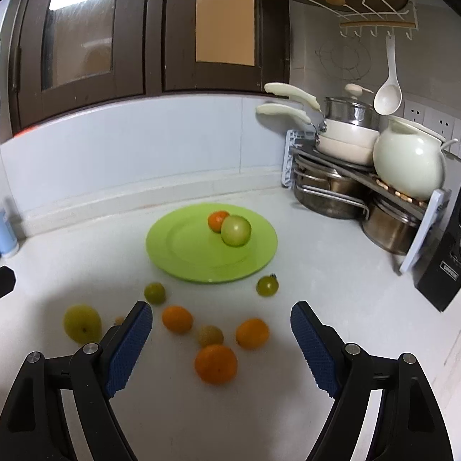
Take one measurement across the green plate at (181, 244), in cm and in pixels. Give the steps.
Actual span ≈ 21.7 cm
Edge pixels: (145, 242), (277, 242)
Span in the image = 277 - 145 = 132 px
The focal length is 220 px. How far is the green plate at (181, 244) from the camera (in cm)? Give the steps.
Distance from the camera = focal length · actual span / span in the image = 220 · 21.7 / 132 = 36.2 cm
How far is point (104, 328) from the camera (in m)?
0.236
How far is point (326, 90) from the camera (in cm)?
45.0
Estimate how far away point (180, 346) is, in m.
0.225
